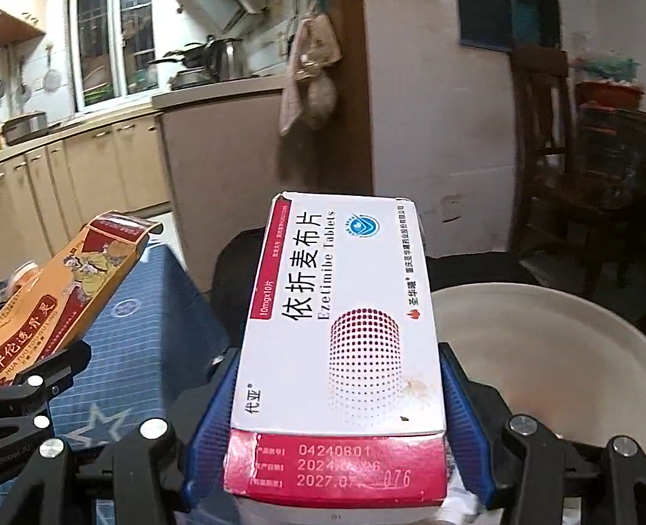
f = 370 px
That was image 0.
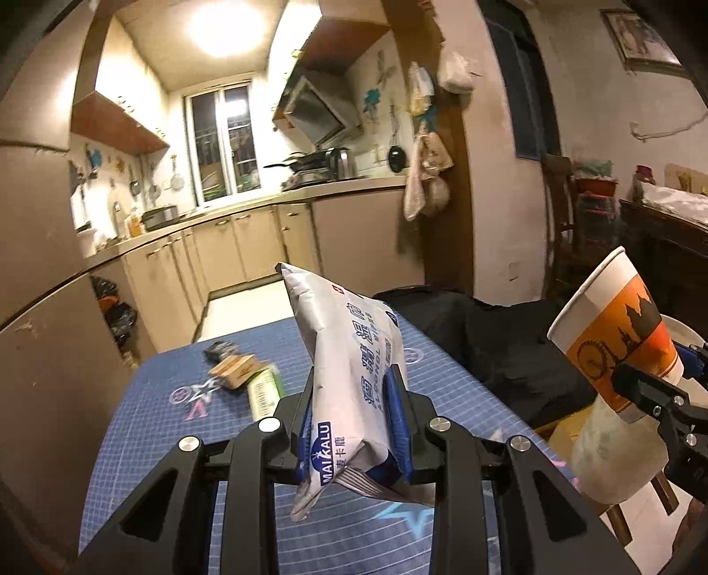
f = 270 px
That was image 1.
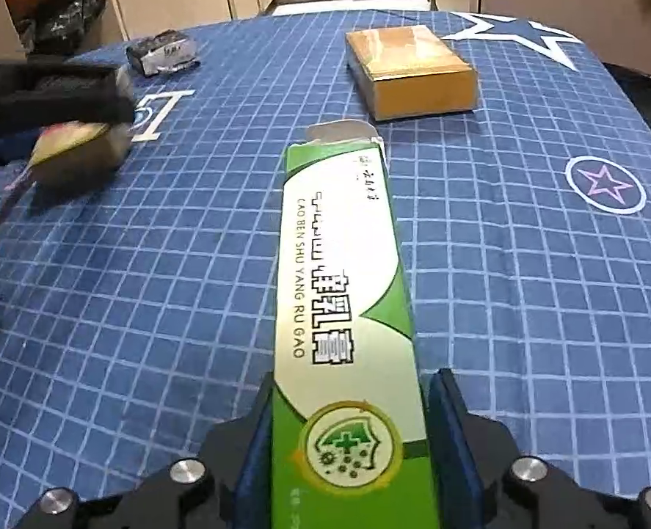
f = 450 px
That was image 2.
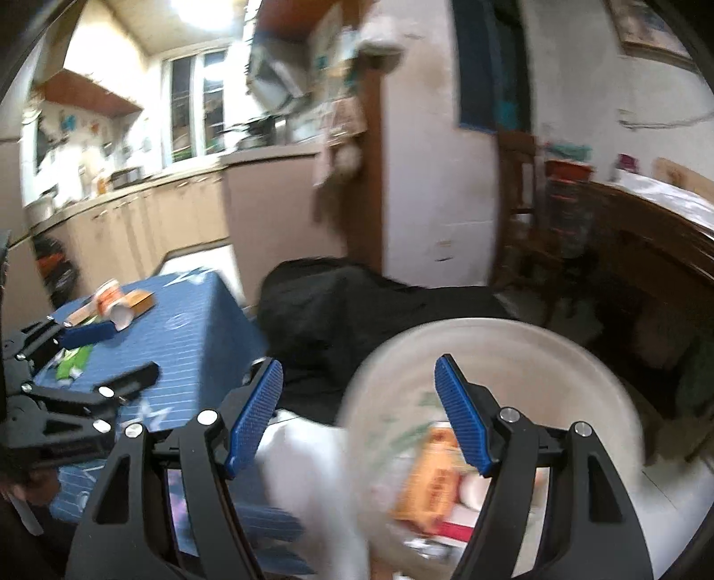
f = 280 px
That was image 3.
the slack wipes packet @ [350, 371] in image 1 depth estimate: 3.9 inches.
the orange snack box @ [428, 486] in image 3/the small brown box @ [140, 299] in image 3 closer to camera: The orange snack box.
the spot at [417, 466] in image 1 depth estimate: 2.5 inches.
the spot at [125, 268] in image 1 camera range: 31.2 inches.
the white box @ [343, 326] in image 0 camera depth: 4.3 inches.
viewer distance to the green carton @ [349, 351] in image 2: 4.1 inches.
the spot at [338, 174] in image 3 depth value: 36.0 inches.
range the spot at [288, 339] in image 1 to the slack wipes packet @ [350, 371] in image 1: 16.8 inches.
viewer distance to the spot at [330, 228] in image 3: 47.8 inches.
